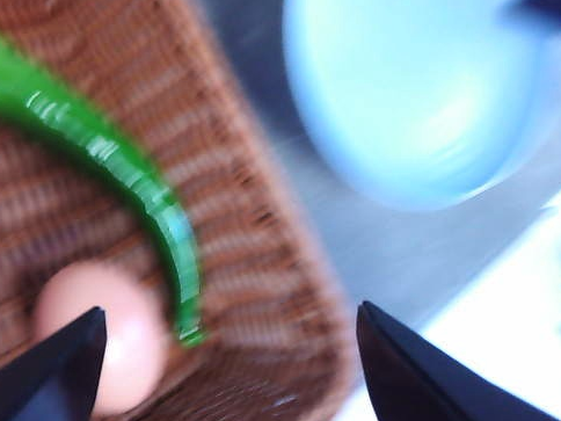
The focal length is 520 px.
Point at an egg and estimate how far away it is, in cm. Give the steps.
Location: (84, 284)
Edges: (57, 272), (153, 389)
Span in pixels = √((153 − 57)² + (389 − 272)²) = 151 px
Physical span ≈ 5.7 cm
Distance from the camera = focal length × physical span ÷ span in pixels = 520 × 5.7 ÷ 151 = 19.6 cm
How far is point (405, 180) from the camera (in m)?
0.307
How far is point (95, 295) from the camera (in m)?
0.195
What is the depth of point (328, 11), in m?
0.294
